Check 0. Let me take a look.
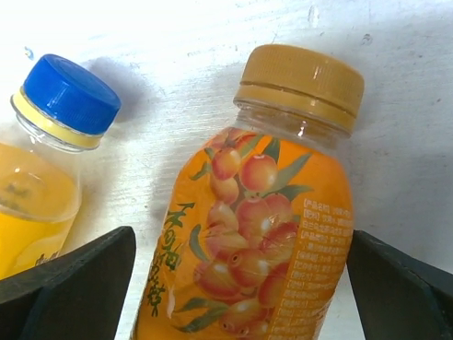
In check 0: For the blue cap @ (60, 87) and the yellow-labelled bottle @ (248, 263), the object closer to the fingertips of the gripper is the yellow-labelled bottle.
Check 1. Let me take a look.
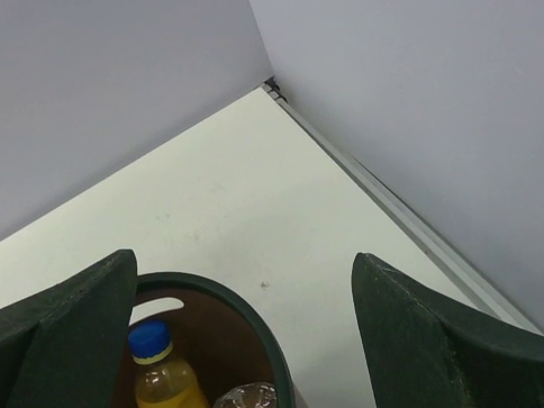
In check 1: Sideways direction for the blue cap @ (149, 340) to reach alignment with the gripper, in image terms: right.
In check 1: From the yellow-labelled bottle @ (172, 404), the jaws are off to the right as seen in the photo.
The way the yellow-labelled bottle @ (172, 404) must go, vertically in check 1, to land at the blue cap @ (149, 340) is up.
